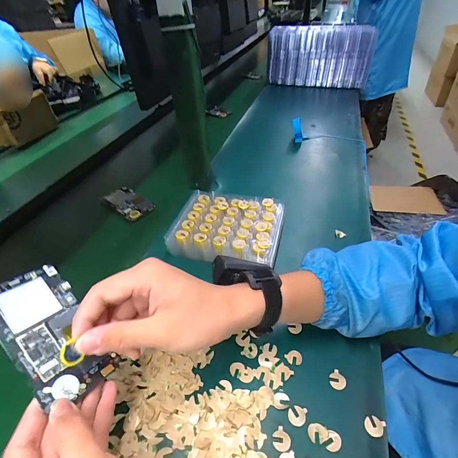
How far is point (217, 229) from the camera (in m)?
0.473
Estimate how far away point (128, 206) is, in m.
0.606
